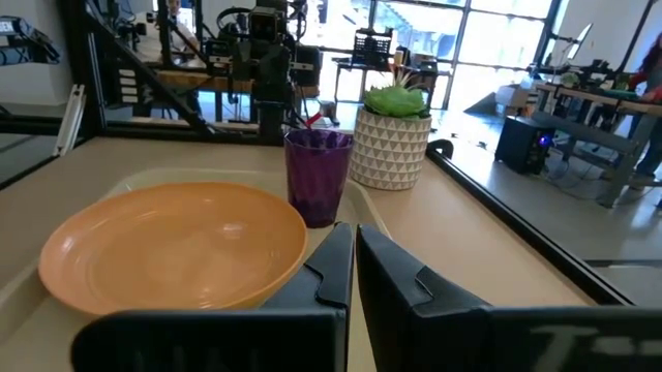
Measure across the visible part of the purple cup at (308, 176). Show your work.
Actual span ≈ 7.6 cm
Opposite edges: (287, 172), (344, 184)
Span in the image = sqrt((344 - 287)^2 + (184 - 172)^2) = 58 px
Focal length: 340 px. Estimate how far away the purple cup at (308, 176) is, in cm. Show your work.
Depth = focal length * actual span / span in the image = 340 * 7.6 / 58 = 44.6 cm
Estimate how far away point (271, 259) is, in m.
0.38
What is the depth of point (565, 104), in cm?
398.1
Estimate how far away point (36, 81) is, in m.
3.56
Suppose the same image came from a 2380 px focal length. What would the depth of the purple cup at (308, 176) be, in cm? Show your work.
Depth = focal length * actual span / span in the image = 2380 * 7.6 / 58 = 311.9 cm
